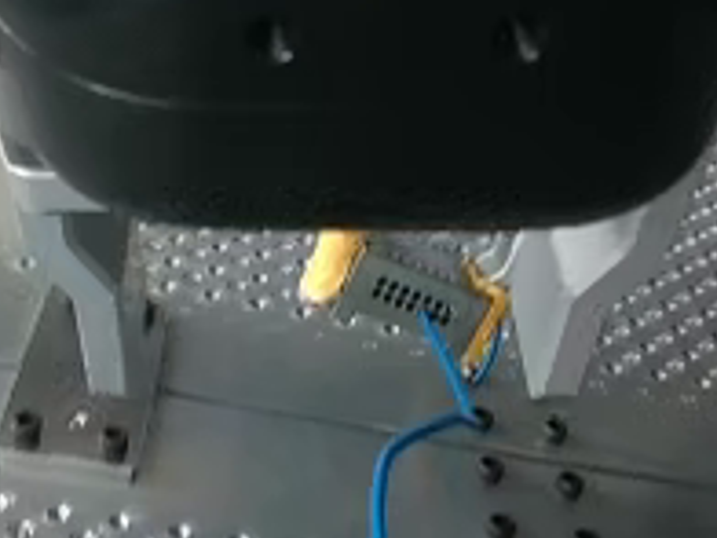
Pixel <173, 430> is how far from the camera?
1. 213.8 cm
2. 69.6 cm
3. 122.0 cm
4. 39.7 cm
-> 4.
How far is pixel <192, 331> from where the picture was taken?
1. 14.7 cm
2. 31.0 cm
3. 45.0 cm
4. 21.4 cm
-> 3.
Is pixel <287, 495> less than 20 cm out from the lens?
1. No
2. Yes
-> 1.
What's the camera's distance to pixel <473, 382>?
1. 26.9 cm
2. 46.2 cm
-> 2.
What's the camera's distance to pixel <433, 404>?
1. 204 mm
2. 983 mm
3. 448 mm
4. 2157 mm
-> 3.
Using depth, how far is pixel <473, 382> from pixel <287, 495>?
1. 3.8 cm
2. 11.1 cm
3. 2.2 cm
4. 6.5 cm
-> 2.
